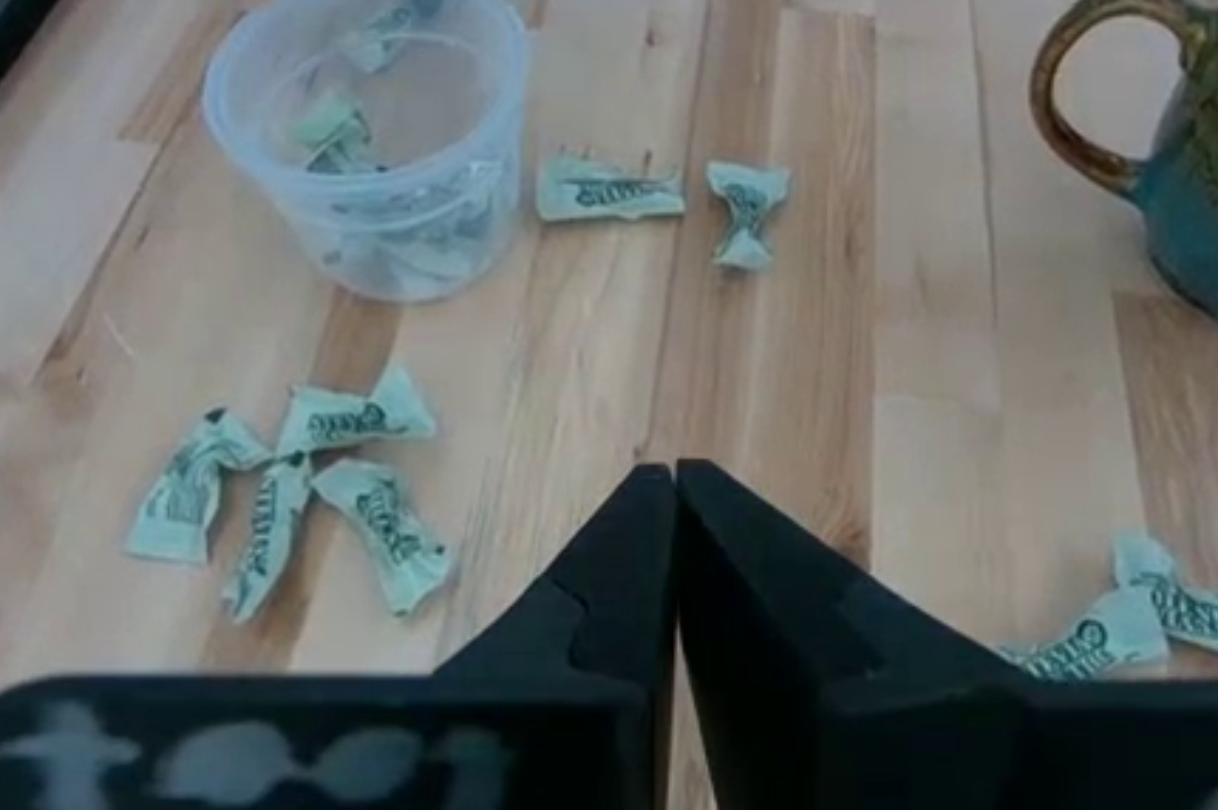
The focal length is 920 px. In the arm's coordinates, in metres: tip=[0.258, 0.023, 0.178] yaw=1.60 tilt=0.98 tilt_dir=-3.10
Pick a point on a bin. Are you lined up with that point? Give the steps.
Bin: at (372, 188)
Where the gripper would land if it went straight down: (648, 794)
Offset right in the picture ≈ -0.081 m
Offset up in the picture ≈ 0.152 m
Picture right, in the arm's axes = (cos(yaw), sin(yaw)) = (cos(1.60), sin(1.60)) = (-0.029, 1.000)
Picture up, in the arm's axes = (-sin(yaw), cos(yaw)) = (-1.000, -0.029)
Move = offset right × picture right + offset up × picture up = -0.081 × (-0.029, 1.000) + 0.152 × (-1.000, -0.029) = (-0.150, -0.085) m
Goal = tip + move = (0.258, 0.023) + (-0.150, -0.085) = (0.108, -0.062) m
Length of the move = √((-0.150)² + (-0.085)²) = 0.172 m
Lined up (within 0.02 m)? 0.172 ≥ 0.02, so no
